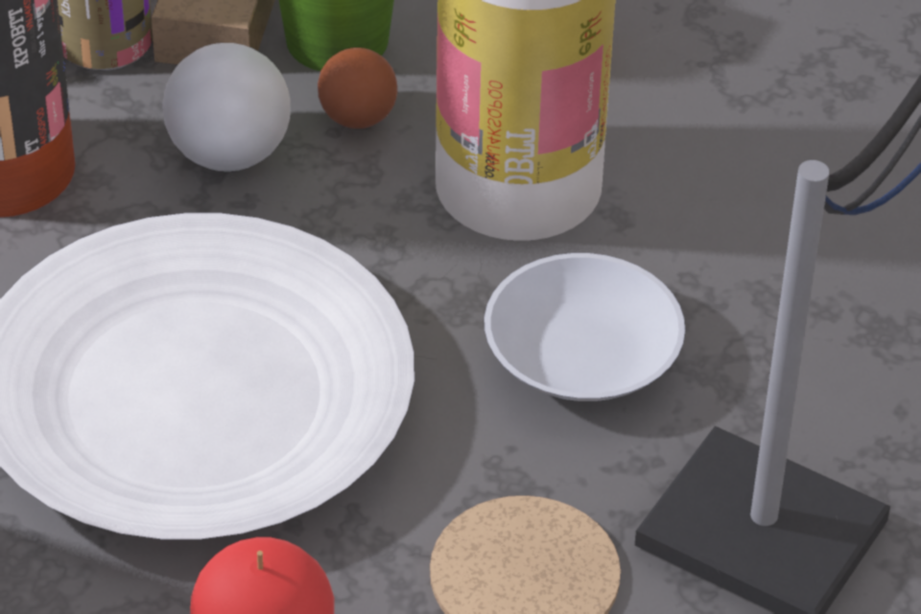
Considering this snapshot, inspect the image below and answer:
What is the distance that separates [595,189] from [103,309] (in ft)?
0.86

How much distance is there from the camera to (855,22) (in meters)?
1.61

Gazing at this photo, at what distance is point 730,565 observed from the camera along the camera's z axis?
1.32 metres

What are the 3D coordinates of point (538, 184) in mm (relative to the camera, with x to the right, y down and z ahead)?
(40, -62, 1460)

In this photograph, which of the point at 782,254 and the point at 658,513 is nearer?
the point at 658,513

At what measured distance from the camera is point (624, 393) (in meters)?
1.39

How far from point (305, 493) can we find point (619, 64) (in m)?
0.36

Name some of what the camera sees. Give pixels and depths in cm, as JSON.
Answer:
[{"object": "bowl", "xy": [584, 326], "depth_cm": 144.0}]

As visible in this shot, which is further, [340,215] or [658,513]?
[340,215]

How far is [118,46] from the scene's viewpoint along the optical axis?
1.56m

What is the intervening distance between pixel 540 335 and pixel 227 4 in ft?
0.91

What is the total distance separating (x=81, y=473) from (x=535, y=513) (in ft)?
0.71

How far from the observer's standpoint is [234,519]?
1.33 meters

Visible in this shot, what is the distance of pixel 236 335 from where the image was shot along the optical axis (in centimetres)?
143.2

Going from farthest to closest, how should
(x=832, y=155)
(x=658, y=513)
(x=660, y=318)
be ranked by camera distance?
(x=832, y=155) > (x=660, y=318) > (x=658, y=513)

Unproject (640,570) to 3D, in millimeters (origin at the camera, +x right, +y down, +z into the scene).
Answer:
(84, 122, 1337)

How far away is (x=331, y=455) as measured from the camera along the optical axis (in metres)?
1.37

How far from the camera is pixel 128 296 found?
1.44 meters
